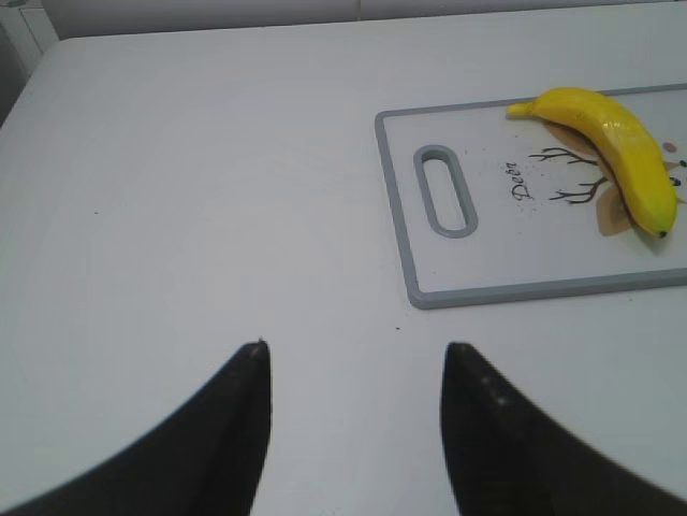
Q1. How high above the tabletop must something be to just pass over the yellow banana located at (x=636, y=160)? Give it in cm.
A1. 3.8 cm

